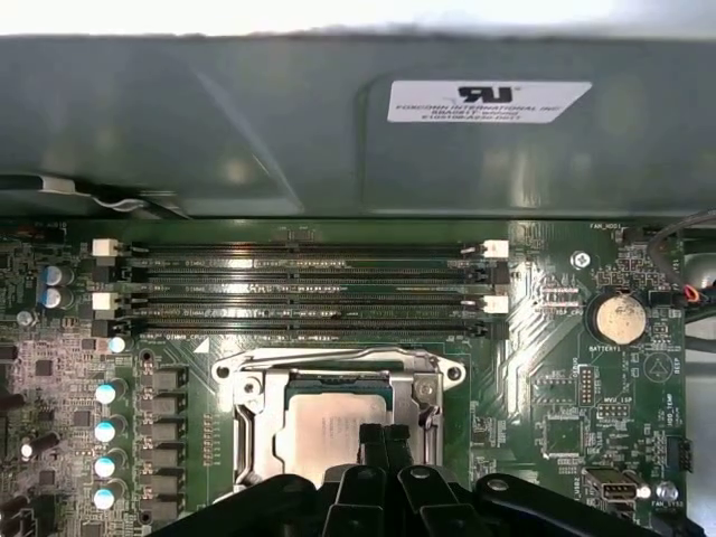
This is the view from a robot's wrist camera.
Q1. Between the spot at pixel (x=642, y=180) and the spot at pixel (x=52, y=213), which is nearer the lens?
A1. The spot at pixel (x=642, y=180)

Q2. How much more remote from the camera is the spot at pixel (x=282, y=237) than the spot at pixel (x=413, y=114), in centimeters?
A2. 10.3 centimeters

Q3. What's the range from the camera to the spot at pixel (x=103, y=322), in centimeters?
A3. 16.4 centimeters

